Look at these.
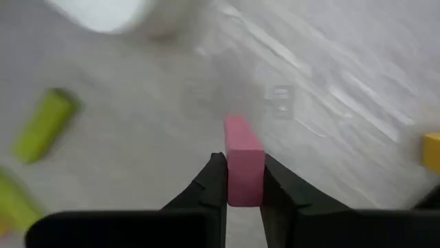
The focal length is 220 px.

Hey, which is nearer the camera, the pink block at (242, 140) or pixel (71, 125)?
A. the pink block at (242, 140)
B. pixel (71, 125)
A. the pink block at (242, 140)
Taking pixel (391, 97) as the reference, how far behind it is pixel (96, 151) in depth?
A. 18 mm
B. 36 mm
B. 36 mm
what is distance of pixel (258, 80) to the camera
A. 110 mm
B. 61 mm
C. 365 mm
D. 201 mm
D. 201 mm
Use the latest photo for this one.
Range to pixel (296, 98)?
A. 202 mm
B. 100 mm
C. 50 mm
A. 202 mm
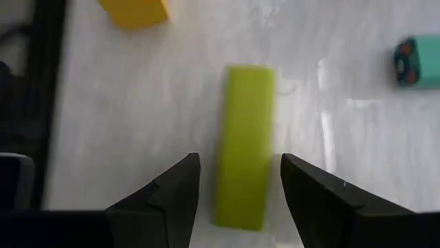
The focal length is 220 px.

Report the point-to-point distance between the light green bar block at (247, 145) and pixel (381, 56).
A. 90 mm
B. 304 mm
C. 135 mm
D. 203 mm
A. 90 mm
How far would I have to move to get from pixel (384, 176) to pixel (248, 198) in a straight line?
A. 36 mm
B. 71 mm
B. 71 mm
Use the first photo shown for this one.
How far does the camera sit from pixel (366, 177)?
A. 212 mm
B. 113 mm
A. 212 mm
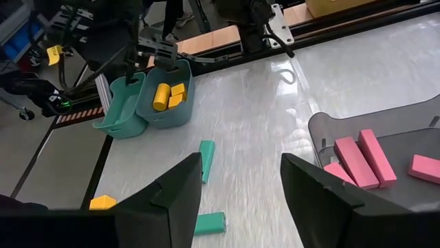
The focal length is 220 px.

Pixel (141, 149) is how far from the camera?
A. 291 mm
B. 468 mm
B. 468 mm
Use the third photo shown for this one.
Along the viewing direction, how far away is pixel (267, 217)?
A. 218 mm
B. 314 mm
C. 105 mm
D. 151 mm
B. 314 mm
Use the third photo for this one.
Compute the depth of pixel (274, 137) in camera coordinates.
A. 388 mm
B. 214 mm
A. 388 mm
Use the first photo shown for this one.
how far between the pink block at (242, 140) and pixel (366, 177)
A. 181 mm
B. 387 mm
A. 181 mm
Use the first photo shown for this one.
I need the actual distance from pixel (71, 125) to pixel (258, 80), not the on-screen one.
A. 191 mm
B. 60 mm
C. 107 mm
A. 191 mm
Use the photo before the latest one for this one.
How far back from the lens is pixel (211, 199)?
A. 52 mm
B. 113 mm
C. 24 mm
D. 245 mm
B. 113 mm
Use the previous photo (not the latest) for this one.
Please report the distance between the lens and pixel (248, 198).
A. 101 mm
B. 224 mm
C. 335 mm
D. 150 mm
A. 101 mm
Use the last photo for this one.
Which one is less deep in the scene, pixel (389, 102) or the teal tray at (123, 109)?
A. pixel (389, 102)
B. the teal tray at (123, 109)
A. pixel (389, 102)
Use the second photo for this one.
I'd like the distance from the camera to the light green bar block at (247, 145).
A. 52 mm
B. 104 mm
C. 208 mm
B. 104 mm
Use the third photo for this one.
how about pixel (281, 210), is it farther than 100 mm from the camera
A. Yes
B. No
A. Yes
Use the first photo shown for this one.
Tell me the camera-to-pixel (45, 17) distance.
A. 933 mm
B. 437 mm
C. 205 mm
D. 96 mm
C. 205 mm
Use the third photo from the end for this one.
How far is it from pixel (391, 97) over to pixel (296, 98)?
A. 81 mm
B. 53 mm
A. 81 mm
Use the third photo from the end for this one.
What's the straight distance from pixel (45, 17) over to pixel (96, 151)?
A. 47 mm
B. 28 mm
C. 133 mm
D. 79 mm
C. 133 mm
